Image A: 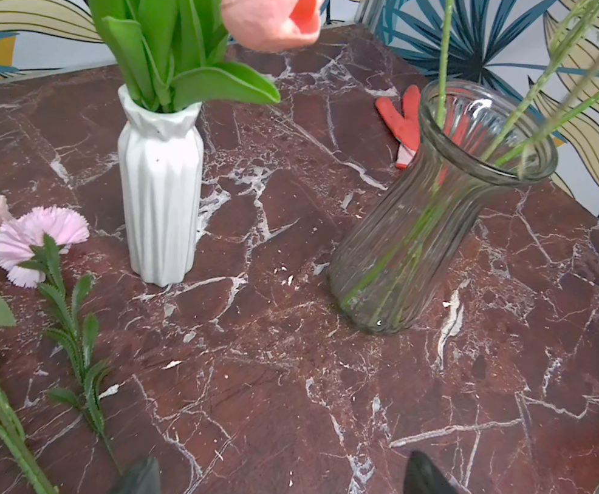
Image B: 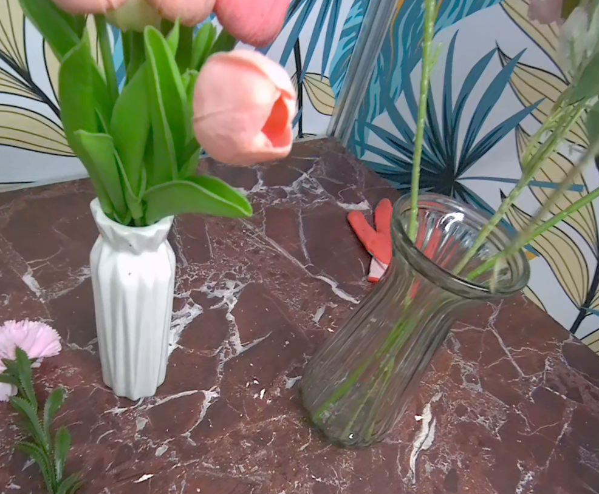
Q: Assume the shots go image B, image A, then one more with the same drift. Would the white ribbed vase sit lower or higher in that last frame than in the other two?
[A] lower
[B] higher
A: [B] higher
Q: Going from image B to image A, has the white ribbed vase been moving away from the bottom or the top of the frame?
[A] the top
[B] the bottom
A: [B] the bottom
